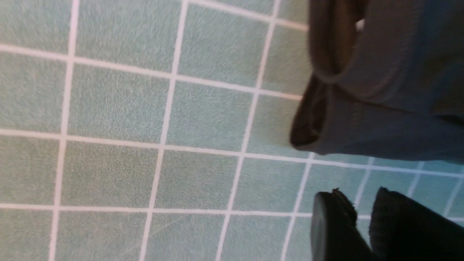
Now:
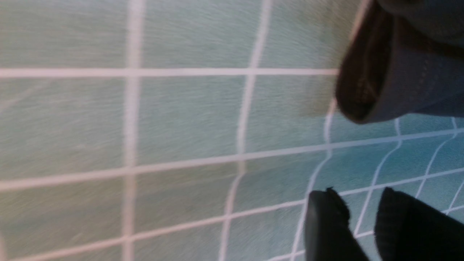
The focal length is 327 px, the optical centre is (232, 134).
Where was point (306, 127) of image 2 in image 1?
hidden
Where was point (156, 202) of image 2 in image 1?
out of view
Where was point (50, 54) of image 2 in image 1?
[190, 202]
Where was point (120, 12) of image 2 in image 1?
[230, 181]
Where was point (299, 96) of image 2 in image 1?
hidden
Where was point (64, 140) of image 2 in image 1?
[184, 248]
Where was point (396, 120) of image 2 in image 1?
hidden
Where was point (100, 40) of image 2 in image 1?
[217, 195]
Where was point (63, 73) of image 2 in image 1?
[194, 211]
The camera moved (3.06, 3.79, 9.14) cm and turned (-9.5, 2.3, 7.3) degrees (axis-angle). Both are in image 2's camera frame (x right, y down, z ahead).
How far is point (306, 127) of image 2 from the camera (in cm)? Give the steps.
Same point in image 1: hidden, so can't triangulate
Estimated depth ≈ 16.5 cm
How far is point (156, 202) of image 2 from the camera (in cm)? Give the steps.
Same point in image 1: out of view, so can't triangulate
Estimated depth ≈ 14.6 cm
